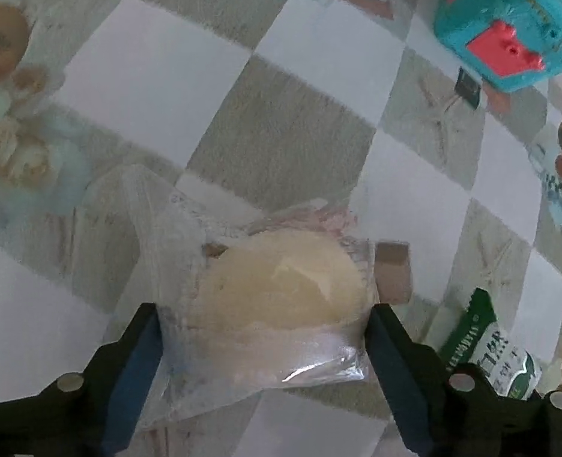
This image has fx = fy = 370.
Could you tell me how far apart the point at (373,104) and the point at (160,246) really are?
11.5 centimetres.
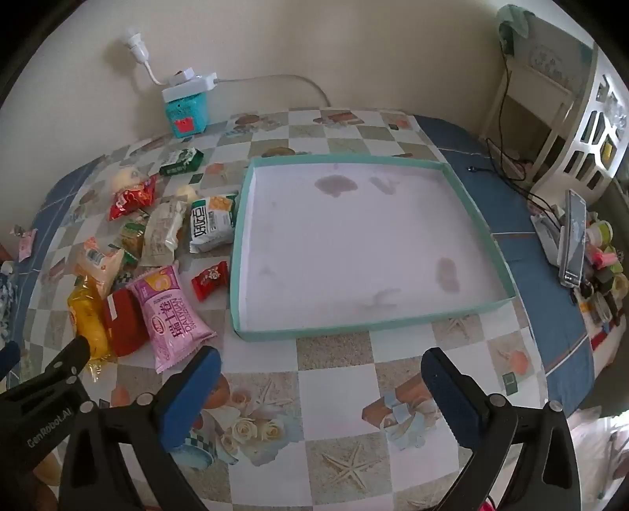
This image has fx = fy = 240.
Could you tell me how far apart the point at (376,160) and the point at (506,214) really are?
24.6 centimetres.
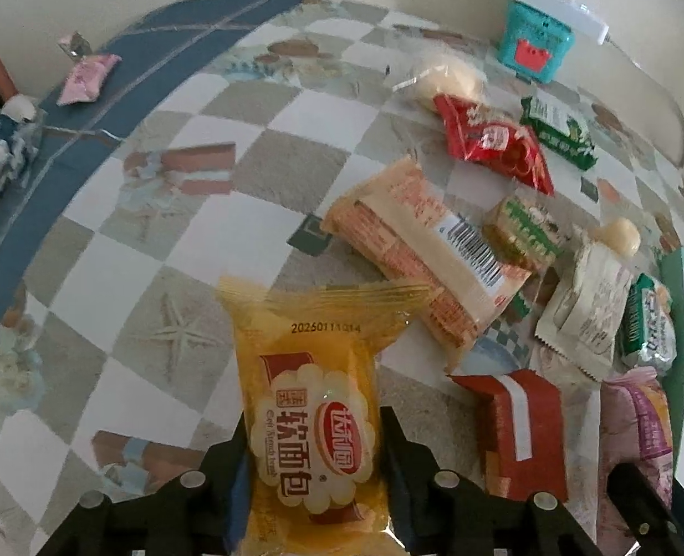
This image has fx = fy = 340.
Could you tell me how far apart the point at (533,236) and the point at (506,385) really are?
9.1 centimetres.
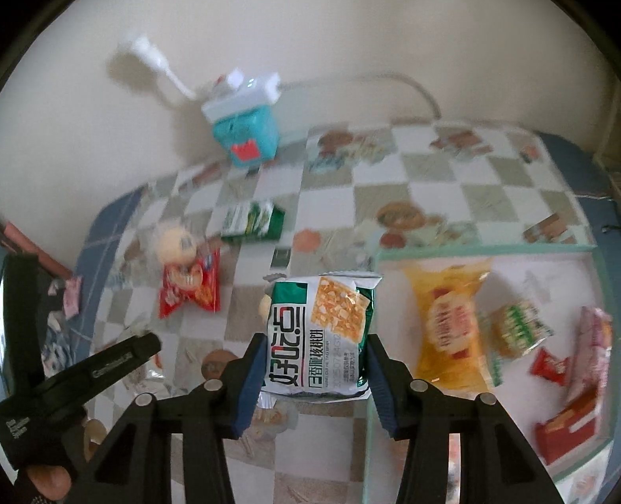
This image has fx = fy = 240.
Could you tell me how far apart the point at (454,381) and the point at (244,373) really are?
13.8 centimetres.
